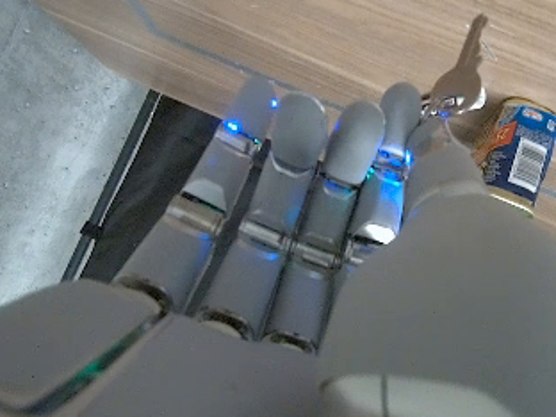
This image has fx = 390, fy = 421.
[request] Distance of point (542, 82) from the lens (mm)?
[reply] I'd estimate 274 millimetres.
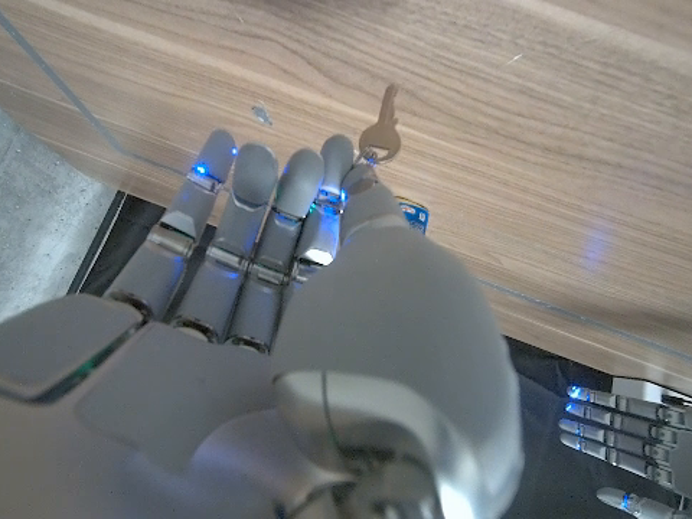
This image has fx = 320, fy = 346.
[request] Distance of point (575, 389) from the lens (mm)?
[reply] I'd estimate 494 millimetres.
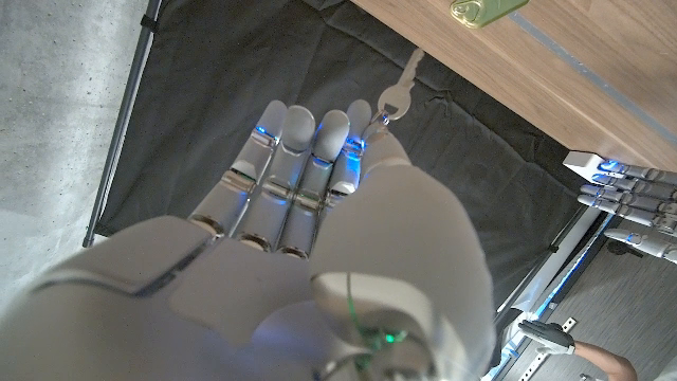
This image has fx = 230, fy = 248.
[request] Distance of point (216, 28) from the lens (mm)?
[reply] I'd estimate 580 millimetres.
